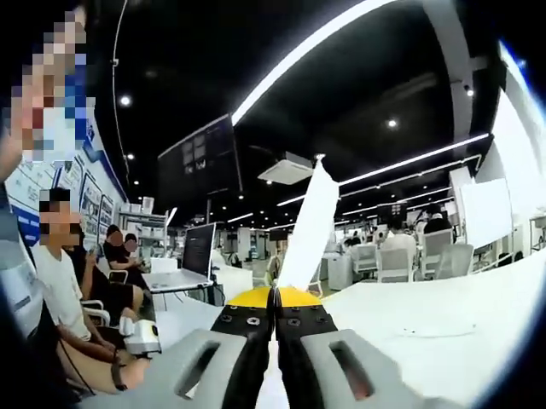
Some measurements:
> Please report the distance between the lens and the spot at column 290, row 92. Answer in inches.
That's 82.1 in.
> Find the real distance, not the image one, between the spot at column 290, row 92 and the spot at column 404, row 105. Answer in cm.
186.5 cm
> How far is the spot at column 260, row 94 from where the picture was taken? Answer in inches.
It's roughly 64.4 in from the lens.
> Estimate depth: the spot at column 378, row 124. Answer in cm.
About 251.8 cm from the camera.
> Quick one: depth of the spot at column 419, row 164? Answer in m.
Estimated at 3.663 m.
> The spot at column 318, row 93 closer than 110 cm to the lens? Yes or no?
No.
